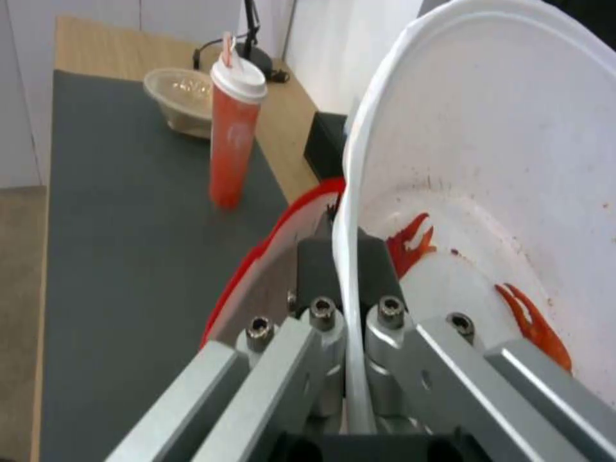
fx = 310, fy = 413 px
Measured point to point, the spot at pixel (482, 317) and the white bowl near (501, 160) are 0.07 meters apart.
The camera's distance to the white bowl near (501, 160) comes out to 0.19 meters.
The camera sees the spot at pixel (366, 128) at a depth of 0.12 meters.
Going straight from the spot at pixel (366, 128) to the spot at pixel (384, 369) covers 0.07 meters.
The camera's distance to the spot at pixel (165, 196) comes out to 0.55 meters.
